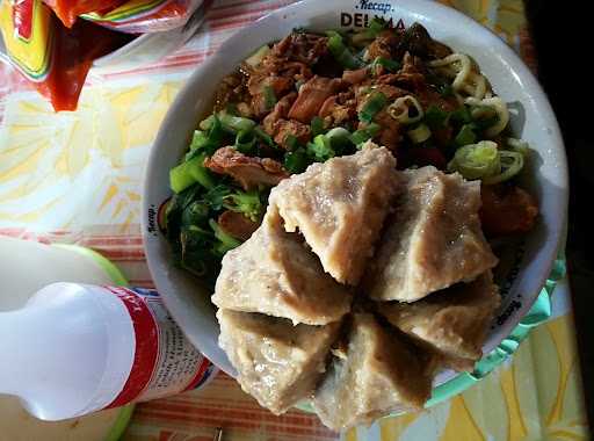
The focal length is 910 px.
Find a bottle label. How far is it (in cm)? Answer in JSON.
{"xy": [158, 352], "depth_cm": 42.3}
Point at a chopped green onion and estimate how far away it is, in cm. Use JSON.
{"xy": [476, 160], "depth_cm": 41.2}
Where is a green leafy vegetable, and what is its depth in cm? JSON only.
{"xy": [197, 251], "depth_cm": 44.7}
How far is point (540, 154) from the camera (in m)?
0.410
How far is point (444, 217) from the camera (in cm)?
34.5
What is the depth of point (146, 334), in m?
0.417
